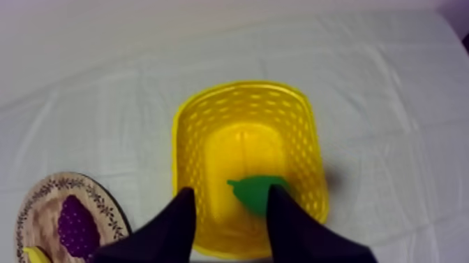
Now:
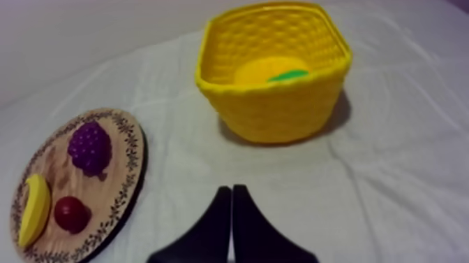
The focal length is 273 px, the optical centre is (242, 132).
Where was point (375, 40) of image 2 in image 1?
[358, 94]
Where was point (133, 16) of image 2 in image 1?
[79, 40]
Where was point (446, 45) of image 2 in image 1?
[431, 104]
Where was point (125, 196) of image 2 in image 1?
out of view
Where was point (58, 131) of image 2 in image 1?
[33, 193]
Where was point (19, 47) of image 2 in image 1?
out of view
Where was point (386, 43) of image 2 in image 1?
[369, 101]
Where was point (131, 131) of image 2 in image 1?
[112, 215]
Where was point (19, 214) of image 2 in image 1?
out of view
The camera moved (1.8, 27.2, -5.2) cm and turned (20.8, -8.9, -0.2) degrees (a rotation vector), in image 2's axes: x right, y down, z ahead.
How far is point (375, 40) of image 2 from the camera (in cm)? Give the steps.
Match in image 1: (358, 94)
Lens distortion: too large to triangulate
Estimated depth ≈ 46.3 cm
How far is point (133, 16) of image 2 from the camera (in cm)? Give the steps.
Match in image 1: (79, 40)
Lens distortion: too large to triangulate
Estimated depth ≈ 57.0 cm
